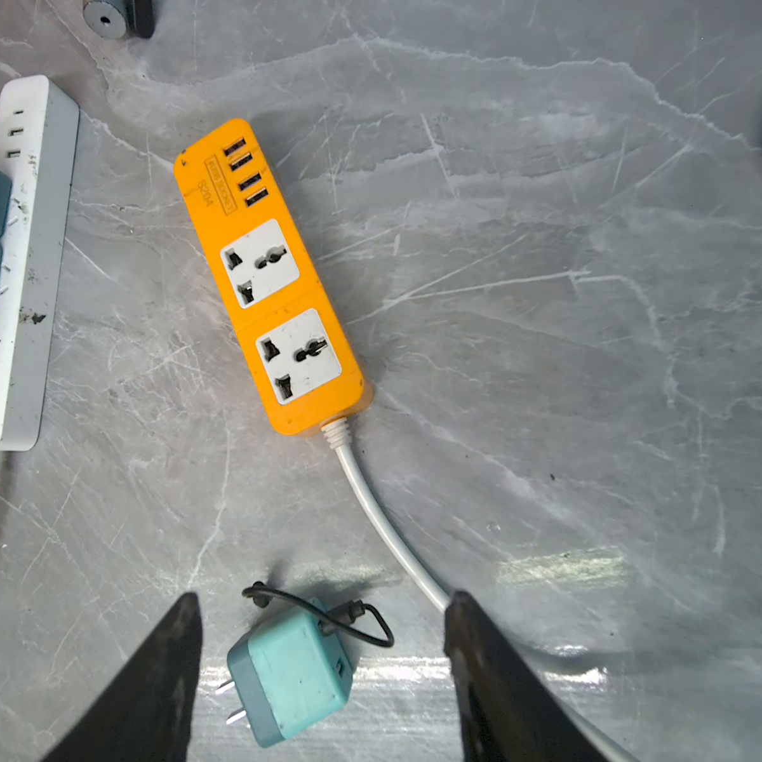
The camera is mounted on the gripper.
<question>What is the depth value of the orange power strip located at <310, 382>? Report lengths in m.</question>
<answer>0.201 m</answer>
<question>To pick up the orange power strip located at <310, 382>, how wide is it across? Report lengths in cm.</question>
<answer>4.8 cm</answer>
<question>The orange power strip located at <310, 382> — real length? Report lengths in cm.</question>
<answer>15.8 cm</answer>
